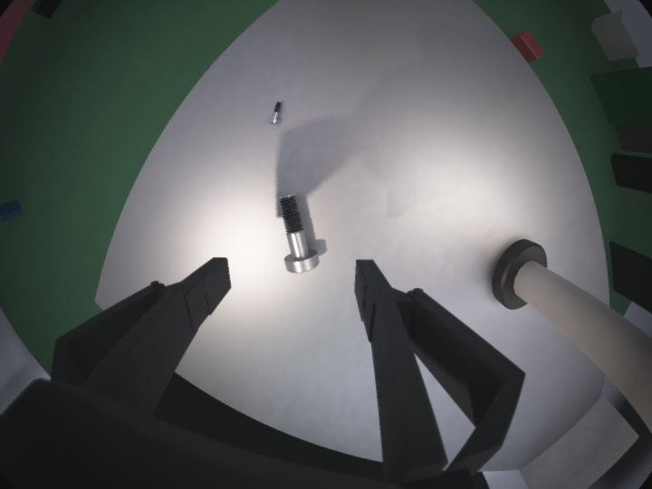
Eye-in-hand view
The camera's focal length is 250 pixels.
**Question:** camera to the bolt at 296,238 distance pls
Options: 32 centimeters | 8 centimeters | 20 centimeters | 13 centimeters
**Answer:** 20 centimeters

**Question:** Next, the distance between point 133,139 and the bolt at 296,238.
Options: 204 centimeters | 135 centimeters
**Answer:** 135 centimeters

**Question:** How far away does point 407,46 sit from the point where this was shot?
Options: 81 centimeters | 174 centimeters | 18 centimeters | 38 centimeters
**Answer:** 18 centimeters

**Question:** Would you say point 370,80 sits under 42 centimeters away from the camera?
Options: Yes | No
**Answer:** Yes

**Question:** Which sits further from the lens, point 174,207 or point 133,139?
Options: point 133,139 | point 174,207
**Answer:** point 133,139

